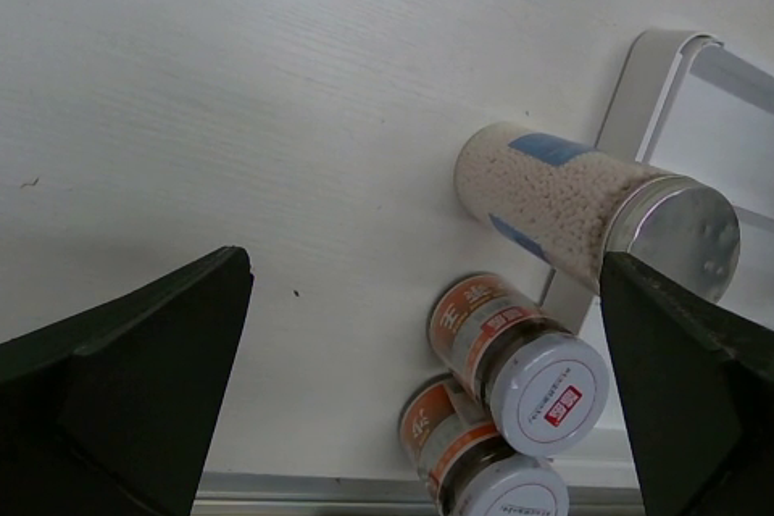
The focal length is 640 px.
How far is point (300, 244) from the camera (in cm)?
33.2
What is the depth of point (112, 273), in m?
0.299
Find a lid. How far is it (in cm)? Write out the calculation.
Position in the image: (550, 387)
Edges: (500, 431), (599, 357)
Apparent size = sqrt((599 - 500)^2 + (431 - 357)^2) = 124 px
True size ≈ 6.0 cm
Distance from the camera = focal length * true size / apparent size = 640 * 6.0 / 124 = 31.0 cm
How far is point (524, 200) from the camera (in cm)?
28.9
